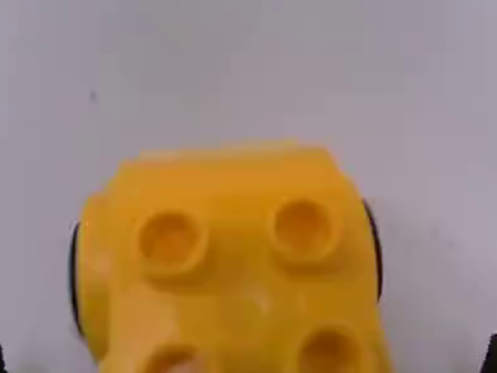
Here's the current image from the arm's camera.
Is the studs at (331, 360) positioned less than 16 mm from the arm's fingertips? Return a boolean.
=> false
